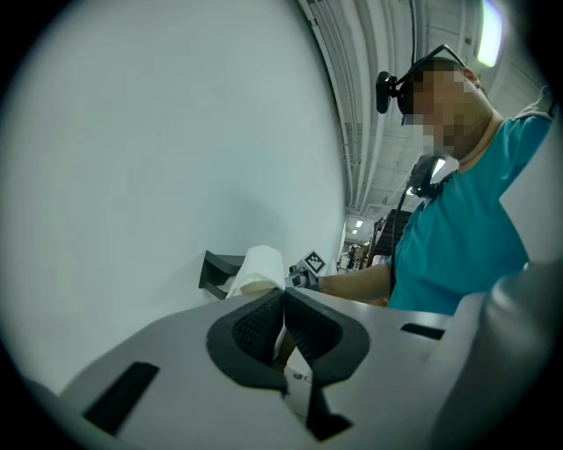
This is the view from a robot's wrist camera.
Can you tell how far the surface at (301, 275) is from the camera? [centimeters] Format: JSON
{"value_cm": 33.7}

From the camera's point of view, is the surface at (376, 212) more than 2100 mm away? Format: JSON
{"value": true}

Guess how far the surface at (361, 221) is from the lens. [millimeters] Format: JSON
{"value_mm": 4275}

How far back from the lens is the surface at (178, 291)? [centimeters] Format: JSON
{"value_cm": 22.1}

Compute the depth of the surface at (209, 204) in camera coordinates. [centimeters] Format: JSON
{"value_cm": 26.8}

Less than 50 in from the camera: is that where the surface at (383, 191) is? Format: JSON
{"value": false}

